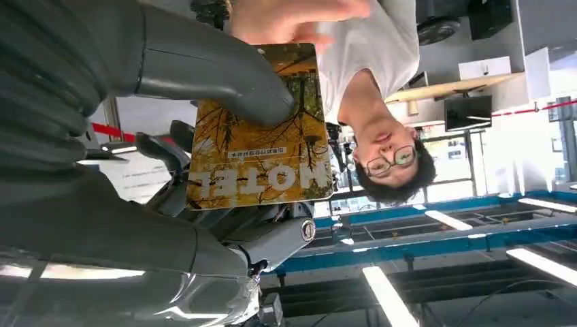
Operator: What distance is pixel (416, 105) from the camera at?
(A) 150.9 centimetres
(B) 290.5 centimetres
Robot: B
